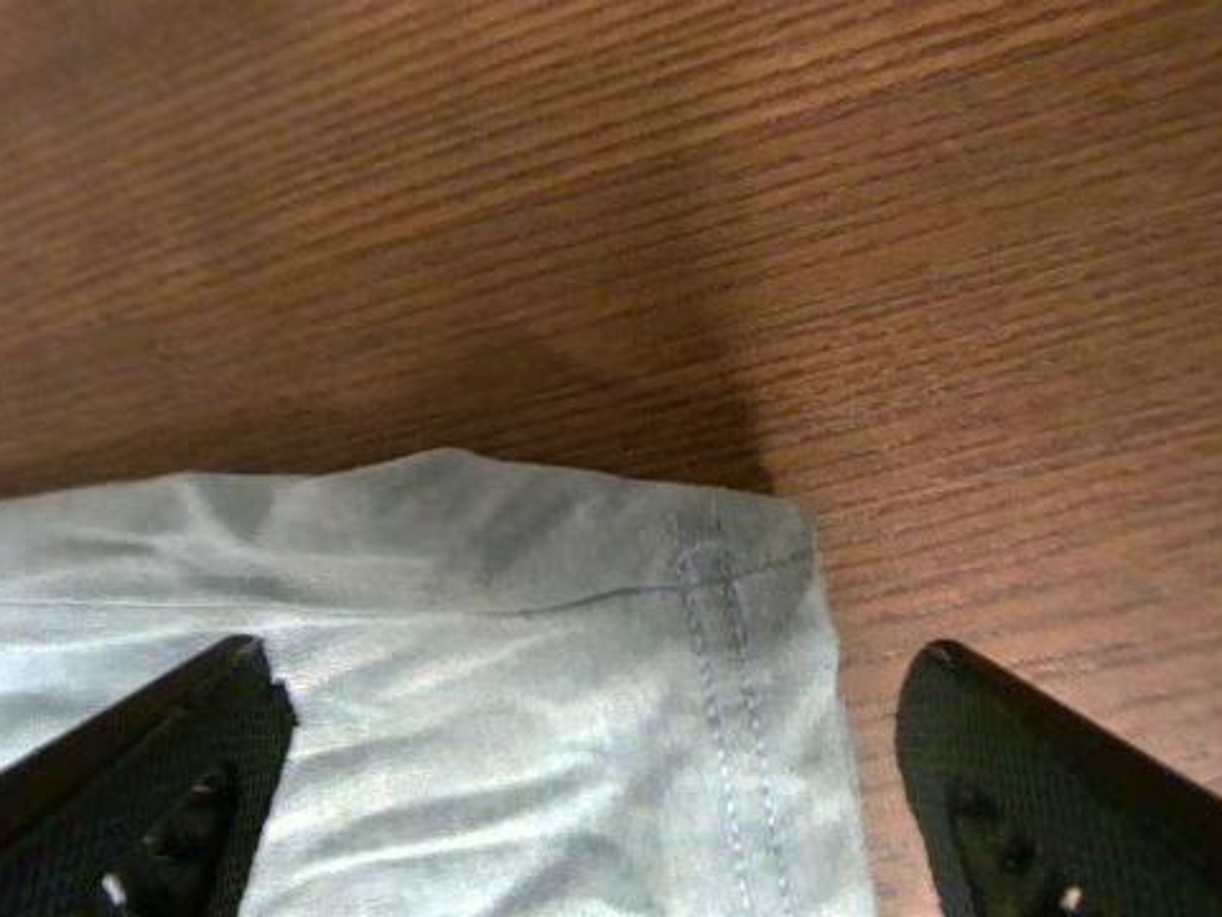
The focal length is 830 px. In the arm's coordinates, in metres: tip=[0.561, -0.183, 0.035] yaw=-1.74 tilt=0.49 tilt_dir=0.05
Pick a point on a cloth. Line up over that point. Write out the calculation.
Cloth: pixel (548, 632)
Going straight down, the gripper lands at: (615, 685)
Offset right in the image ≈ -0.011 m
Offset up in the image ≈ 0.008 m
Image right, in the arm's axes = (cos(yaw), sin(yaw)) = (cos(-1.74), sin(-1.74)) = (-0.168, -0.986)
Image up, in the arm's axes = (-sin(yaw), cos(yaw)) = (0.986, -0.168)
Move = offset right * image right + offset up * image up = -0.011 * (-0.168, -0.986) + 0.008 * (0.986, -0.168) = (0.010, 0.010) m
Target = tip + move = (0.561, -0.183) + (0.010, 0.010) = (0.571, -0.173) m
Length of the move = sqrt(0.010^2 + 0.010^2) = 0.014 m
Lined up before the move (within 0.02 m)? 0.014 < 0.02, so yes
